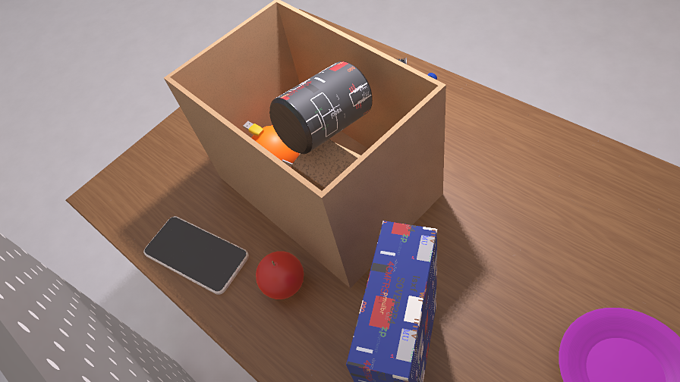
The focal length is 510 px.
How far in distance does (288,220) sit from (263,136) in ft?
0.497

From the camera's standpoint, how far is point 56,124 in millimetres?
2002

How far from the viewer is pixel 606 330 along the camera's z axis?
60.2 cm

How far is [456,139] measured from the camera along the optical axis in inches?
31.90

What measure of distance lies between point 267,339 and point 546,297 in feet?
1.187

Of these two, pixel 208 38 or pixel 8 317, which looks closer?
pixel 8 317

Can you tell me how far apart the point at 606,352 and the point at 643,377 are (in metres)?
0.044

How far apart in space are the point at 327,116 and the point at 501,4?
170.8cm

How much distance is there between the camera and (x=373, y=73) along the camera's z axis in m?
0.662

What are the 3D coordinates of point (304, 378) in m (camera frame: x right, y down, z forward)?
(-0.044, 0.233, 0.630)

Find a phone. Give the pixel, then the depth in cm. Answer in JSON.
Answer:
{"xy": [196, 255], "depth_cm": 74.8}

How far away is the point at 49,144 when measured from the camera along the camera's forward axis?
1942 millimetres

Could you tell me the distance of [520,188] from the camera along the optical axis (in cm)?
74.1

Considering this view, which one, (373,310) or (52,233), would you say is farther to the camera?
(52,233)

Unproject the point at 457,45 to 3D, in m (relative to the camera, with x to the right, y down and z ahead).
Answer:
(0.444, -0.553, 1.922)

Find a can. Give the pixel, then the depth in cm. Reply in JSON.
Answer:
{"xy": [321, 107], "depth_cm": 57.8}

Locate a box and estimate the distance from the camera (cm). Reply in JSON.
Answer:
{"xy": [397, 307], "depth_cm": 45.7}

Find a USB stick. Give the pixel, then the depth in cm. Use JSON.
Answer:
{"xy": [253, 129], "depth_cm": 76.1}

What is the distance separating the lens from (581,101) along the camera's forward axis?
1677 millimetres

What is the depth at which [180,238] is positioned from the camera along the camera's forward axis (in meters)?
0.770
